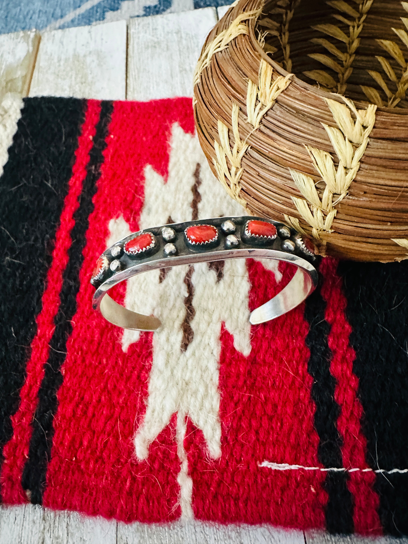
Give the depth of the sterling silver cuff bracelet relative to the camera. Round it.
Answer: approximately 18 cm
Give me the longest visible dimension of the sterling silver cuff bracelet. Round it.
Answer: approximately 6 cm
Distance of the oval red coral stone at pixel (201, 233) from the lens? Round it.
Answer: approximately 18 cm
